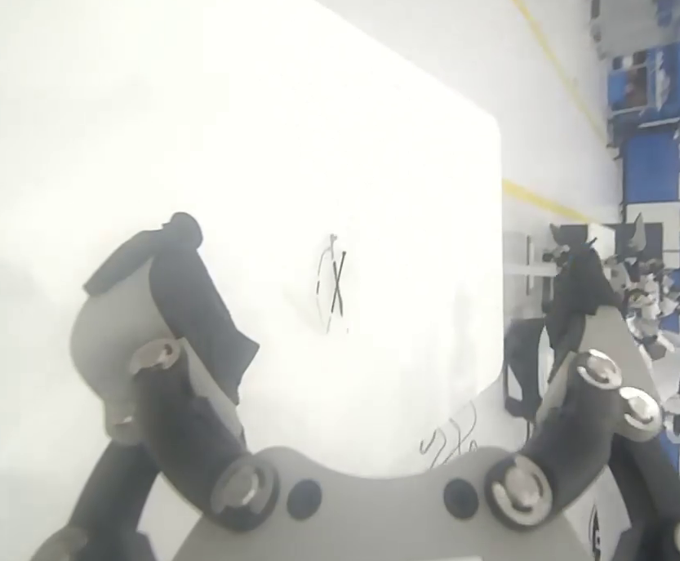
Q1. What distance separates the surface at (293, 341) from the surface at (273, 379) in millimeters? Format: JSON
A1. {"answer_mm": 41}

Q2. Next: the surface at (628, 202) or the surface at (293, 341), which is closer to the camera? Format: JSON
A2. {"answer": "surface at (293, 341)"}

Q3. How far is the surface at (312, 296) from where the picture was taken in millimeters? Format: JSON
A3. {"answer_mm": 423}

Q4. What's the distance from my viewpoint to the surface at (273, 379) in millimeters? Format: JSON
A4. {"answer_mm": 396}

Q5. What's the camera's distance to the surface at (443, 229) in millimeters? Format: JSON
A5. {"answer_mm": 623}

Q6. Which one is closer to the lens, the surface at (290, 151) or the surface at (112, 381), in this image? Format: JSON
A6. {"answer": "surface at (112, 381)"}

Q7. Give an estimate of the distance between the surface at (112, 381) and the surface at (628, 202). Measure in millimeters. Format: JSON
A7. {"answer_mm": 6610}

